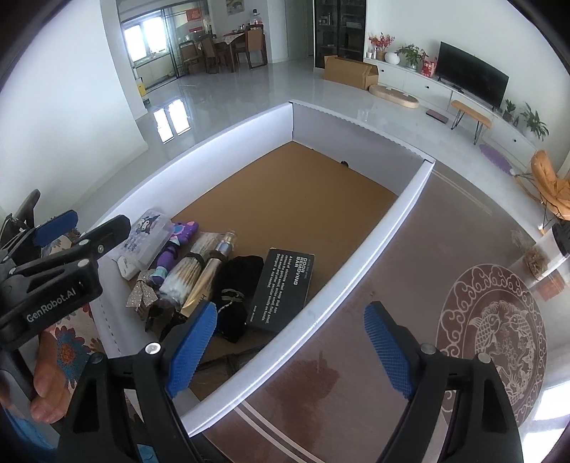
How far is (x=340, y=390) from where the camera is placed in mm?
232

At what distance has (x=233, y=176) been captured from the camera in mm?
444

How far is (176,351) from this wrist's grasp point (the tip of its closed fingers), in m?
0.075

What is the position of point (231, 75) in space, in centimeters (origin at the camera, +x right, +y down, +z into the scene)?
(-96.8, -286.5, 283.9)

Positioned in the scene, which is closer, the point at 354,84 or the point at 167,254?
the point at 167,254

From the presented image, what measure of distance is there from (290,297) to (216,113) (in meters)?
2.305

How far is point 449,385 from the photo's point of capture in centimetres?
5.3

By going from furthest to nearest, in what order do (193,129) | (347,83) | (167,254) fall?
(347,83) → (193,129) → (167,254)

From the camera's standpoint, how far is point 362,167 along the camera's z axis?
0.426m

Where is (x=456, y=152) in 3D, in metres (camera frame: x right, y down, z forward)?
(1.527, -0.827, 1.428)

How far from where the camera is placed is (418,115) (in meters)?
1.769

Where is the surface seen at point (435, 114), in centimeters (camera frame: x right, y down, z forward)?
(169.0, -148.0, 177.0)

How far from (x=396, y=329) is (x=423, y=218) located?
374mm

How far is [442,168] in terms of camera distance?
461 millimetres

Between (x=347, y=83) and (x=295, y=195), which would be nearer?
(x=295, y=195)

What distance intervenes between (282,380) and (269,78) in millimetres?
3419

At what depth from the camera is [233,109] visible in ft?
6.290

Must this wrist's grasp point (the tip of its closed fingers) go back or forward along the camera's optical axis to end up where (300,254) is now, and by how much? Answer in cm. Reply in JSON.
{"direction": "forward", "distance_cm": 15.5}

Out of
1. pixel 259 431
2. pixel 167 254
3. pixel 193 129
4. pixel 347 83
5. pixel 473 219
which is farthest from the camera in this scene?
pixel 347 83

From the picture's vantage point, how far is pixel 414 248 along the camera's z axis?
0.339 m

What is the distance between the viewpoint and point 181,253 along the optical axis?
317 mm

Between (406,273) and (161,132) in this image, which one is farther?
(161,132)

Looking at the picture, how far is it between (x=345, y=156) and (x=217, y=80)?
3668 mm

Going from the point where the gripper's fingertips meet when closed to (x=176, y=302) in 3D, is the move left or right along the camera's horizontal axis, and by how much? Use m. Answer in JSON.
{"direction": "left", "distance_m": 0.134}

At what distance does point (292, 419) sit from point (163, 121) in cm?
287.5

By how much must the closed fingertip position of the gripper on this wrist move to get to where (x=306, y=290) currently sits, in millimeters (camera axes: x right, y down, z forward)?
(21, 20, 128)

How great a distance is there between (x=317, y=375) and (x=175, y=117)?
275.7cm
